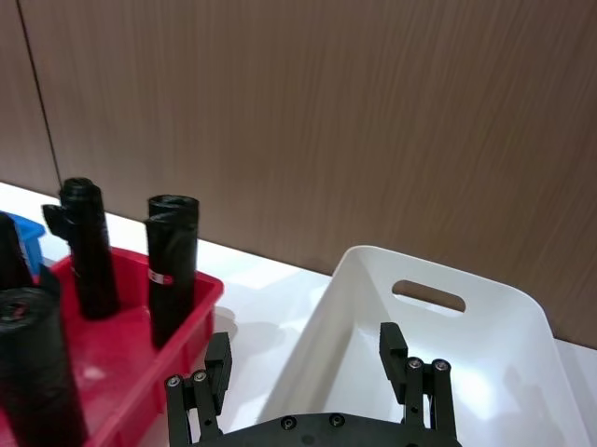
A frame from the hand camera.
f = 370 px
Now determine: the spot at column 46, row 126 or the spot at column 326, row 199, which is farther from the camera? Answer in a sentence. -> Comparing the spot at column 326, row 199 and the spot at column 46, row 126, the more distant object is the spot at column 46, row 126.
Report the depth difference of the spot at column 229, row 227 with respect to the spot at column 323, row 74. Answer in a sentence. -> Along the optical axis, the spot at column 229, row 227 is offset behind the spot at column 323, row 74 by 141 millimeters.
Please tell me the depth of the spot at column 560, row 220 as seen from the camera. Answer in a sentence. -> The spot at column 560, row 220 sits 415 millimeters from the camera.
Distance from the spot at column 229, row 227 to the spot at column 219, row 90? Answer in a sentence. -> The distance separating the spot at column 219, row 90 and the spot at column 229, row 227 is roughly 200 millimeters.
